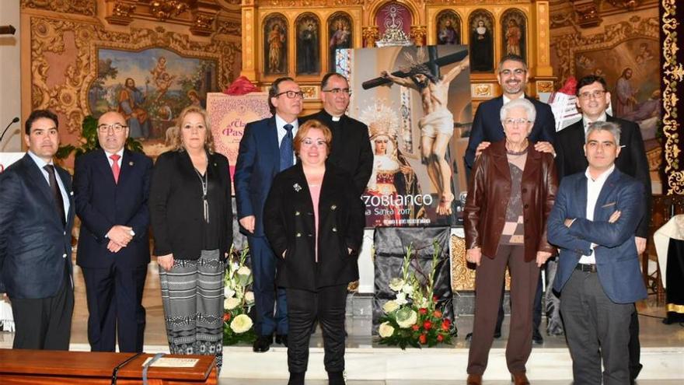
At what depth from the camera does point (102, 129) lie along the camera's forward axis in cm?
427

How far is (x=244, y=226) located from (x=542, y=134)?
1.85 m

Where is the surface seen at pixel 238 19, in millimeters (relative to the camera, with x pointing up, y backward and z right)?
(2831, -12695, -1695)

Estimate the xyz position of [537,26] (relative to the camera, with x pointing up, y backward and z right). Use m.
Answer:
(2.17, -10.20, 2.56)

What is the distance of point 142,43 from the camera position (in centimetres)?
1158

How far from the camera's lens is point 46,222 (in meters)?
3.89

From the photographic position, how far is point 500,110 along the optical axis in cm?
416

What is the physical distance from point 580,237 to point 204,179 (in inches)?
77.4

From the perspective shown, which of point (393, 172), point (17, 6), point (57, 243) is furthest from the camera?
point (17, 6)

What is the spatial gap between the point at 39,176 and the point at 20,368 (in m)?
1.91

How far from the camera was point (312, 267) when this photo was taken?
13.3ft

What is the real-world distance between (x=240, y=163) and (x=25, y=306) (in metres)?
1.50

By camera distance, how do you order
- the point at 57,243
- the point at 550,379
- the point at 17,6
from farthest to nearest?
the point at 17,6 > the point at 550,379 > the point at 57,243

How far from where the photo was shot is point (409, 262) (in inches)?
202

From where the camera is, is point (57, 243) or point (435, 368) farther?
point (435, 368)

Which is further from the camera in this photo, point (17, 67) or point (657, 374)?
point (17, 67)

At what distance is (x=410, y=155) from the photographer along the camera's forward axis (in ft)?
18.8

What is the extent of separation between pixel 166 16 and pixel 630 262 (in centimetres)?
945

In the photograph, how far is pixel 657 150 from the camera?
34.9ft

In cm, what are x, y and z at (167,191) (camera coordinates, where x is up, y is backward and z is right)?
(0, -413, -93)

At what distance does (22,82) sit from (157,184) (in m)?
6.77

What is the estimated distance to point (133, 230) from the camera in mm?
4234

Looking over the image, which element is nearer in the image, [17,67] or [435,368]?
[435,368]
